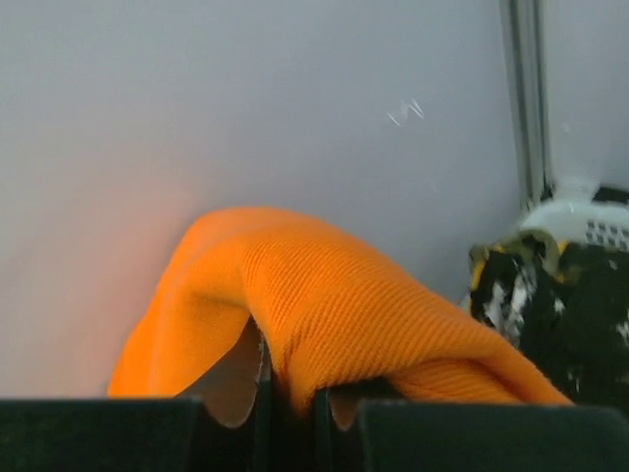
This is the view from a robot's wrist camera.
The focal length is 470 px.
the spot at pixel (303, 466) depth value: 8.4cm
the spot at pixel (218, 302) z-depth: 13.8cm
range to the spot at pixel (248, 209): 26.7cm
depth separation the spot at pixel (153, 212) to the spot at pixel (624, 158): 28.2cm
depth to the spot at pixel (115, 56): 23.9cm
